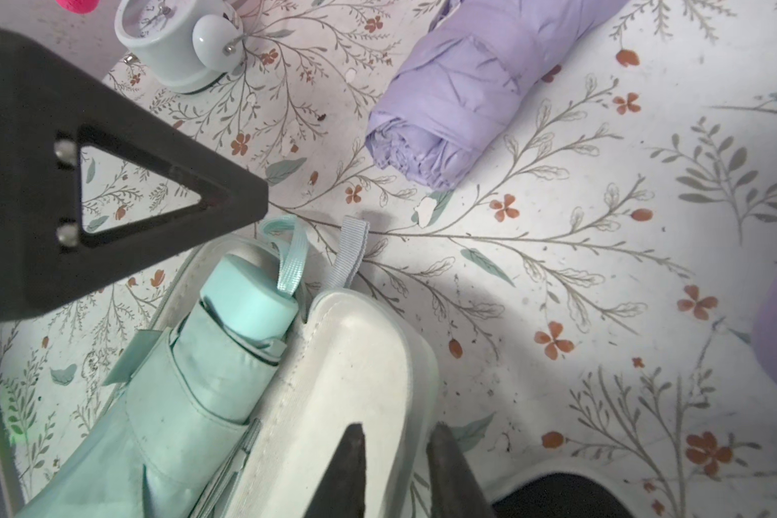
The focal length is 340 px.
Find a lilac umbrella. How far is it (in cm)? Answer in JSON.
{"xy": [524, 4], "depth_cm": 15.2}
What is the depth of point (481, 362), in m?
0.153
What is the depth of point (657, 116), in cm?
16.1
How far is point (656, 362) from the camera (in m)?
0.132
